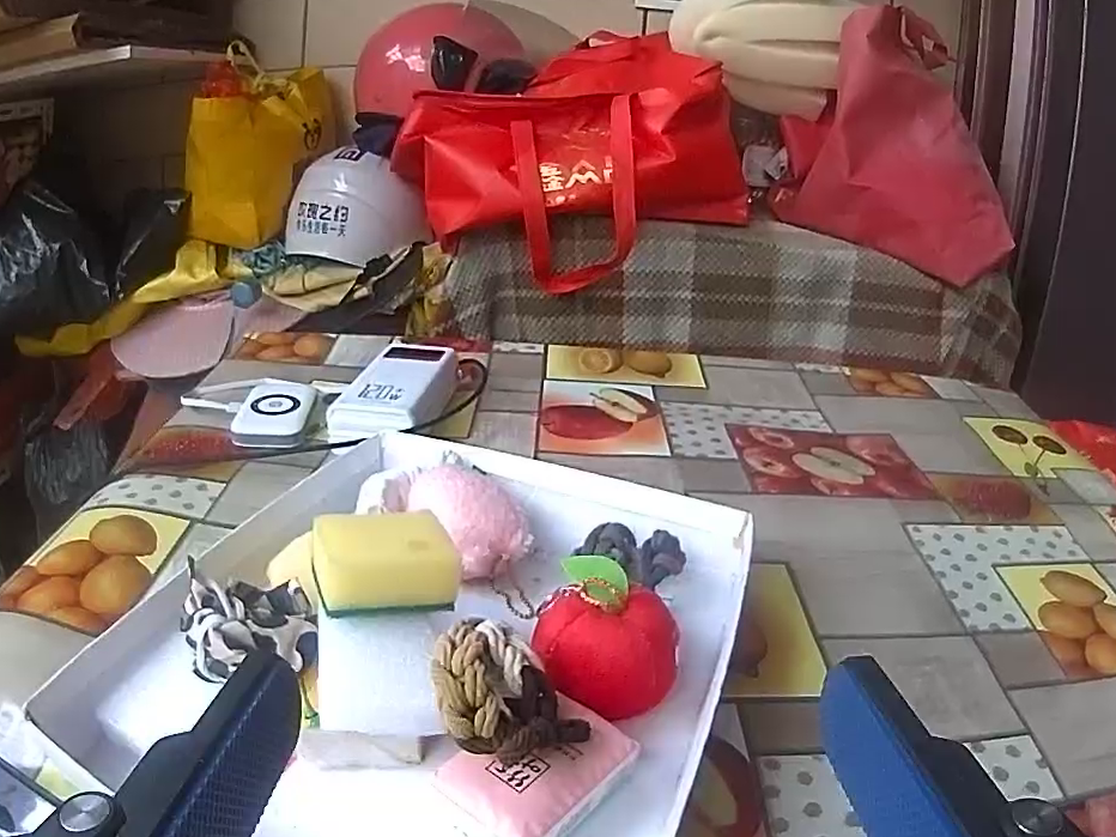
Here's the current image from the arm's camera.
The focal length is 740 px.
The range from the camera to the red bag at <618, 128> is 74.3 cm.
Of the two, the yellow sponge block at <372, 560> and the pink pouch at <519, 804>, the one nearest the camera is the pink pouch.
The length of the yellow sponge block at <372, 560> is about 5.9 cm.
